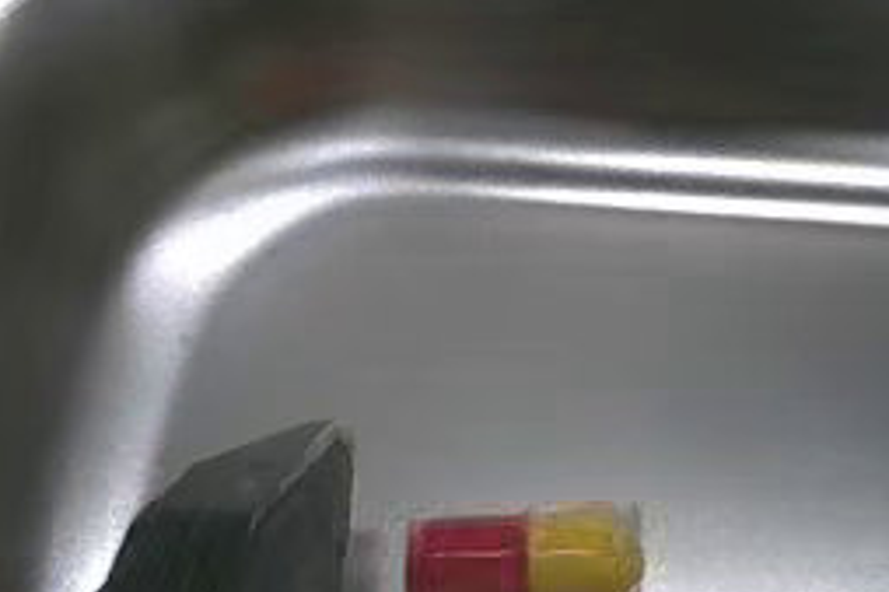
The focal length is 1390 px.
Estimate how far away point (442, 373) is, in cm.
12.3
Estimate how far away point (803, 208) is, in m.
0.131
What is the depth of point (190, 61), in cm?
12.8
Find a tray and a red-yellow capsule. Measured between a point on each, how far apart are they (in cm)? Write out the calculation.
Tray: at (691, 159), depth ≈ 13.3 cm
Red-yellow capsule: at (551, 576), depth ≈ 10.6 cm
Gap in the image plane ≈ 3.8 cm
Depth gap = 13.3 - 10.6 = 2.7 cm
Total distance = √(gap in the image plane² + depth gap²) = √(3.8² + 2.7²) = 4.7 cm
